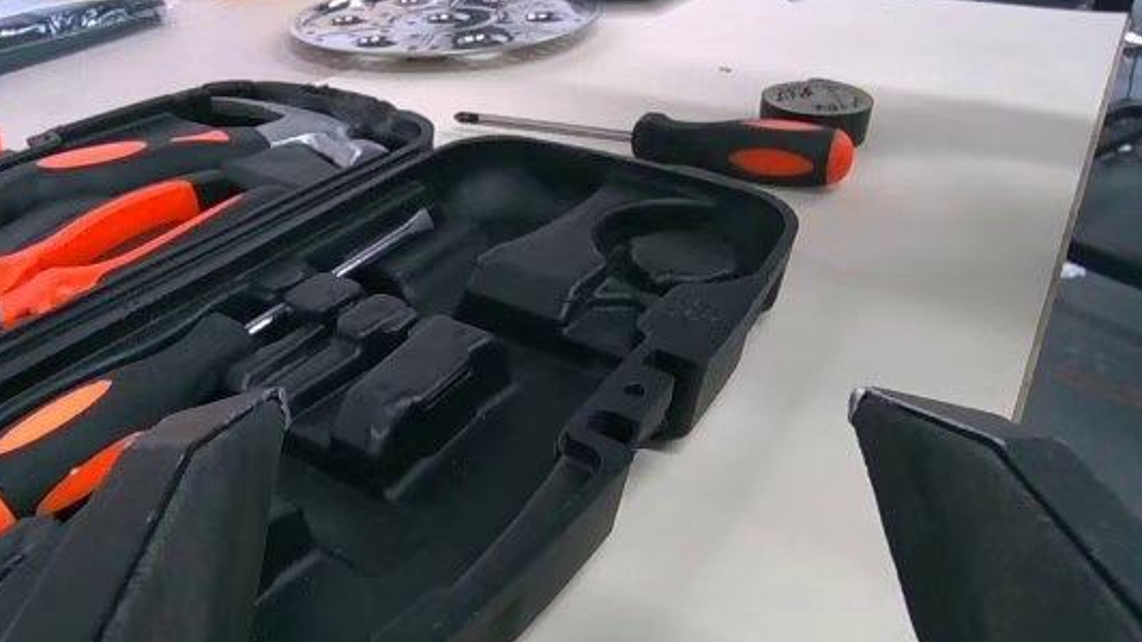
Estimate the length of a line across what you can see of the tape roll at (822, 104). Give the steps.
Actual size ≈ 5.2 cm
Edge pixels: (765, 88), (870, 119)
Size in pixels = √((870 - 765)² + (119 - 88)²) = 109 px
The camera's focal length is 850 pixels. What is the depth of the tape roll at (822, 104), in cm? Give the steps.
Depth = focal length · actual size / size in pixels = 850 · 5.2 / 109 = 40.6 cm
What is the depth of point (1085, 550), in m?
0.07
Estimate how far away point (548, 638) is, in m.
0.17
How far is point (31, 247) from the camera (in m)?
0.26
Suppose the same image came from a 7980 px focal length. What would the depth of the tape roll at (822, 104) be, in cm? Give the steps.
Depth = focal length · actual size / size in pixels = 7980 · 5.2 / 109 = 380.7 cm
